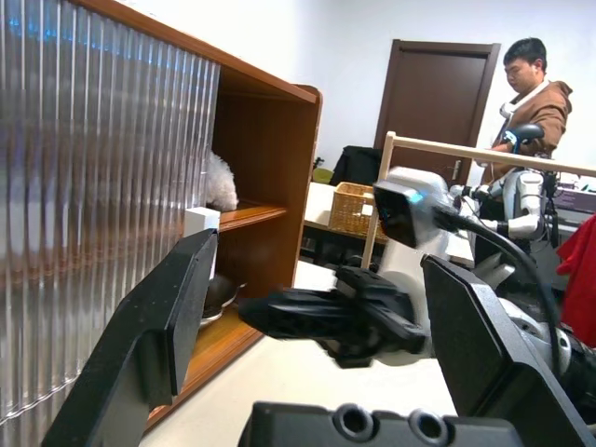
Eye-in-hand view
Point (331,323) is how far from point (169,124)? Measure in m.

0.182 metres

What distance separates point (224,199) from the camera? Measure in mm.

416 millimetres

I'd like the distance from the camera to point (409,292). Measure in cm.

23.5 centimetres

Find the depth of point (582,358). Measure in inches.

9.9 inches

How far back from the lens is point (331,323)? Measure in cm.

20.5 centimetres

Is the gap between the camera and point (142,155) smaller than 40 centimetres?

Yes

